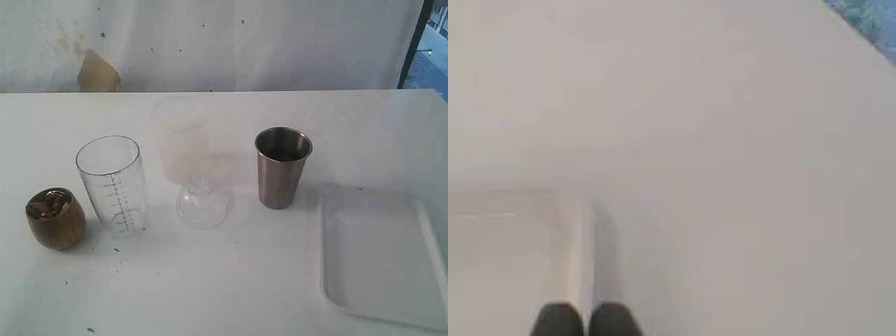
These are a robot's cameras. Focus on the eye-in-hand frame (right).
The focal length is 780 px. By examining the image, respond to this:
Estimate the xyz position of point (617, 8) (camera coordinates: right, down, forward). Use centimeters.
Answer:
(-4.3, -12.6, 62.2)

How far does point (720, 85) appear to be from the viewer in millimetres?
523

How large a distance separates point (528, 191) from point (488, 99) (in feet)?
0.382

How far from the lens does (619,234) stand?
0.395 meters

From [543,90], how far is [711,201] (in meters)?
0.158

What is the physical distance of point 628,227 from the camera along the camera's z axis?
40.0cm

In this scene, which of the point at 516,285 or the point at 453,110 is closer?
the point at 516,285

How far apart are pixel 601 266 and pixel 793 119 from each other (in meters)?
0.172

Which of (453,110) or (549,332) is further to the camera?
(453,110)

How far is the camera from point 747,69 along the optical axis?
1.770 ft

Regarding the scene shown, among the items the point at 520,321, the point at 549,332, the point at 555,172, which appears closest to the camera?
the point at 549,332

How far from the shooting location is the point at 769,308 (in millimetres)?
356

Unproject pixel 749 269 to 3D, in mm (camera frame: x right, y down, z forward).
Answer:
(36, 48, 376)

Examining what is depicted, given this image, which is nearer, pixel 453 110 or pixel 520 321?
pixel 520 321

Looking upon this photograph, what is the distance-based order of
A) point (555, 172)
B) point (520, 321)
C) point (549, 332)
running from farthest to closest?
1. point (555, 172)
2. point (520, 321)
3. point (549, 332)

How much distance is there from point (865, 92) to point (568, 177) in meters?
0.202

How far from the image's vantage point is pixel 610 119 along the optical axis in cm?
48.3

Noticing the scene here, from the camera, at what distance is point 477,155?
45.0 centimetres

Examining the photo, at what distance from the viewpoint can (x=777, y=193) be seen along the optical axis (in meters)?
0.427

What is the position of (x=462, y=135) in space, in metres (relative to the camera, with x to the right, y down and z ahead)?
(-0.126, -0.019, 0.465)

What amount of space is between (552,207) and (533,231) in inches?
0.79

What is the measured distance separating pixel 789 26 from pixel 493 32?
0.220 meters

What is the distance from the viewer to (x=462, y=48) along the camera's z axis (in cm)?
56.3
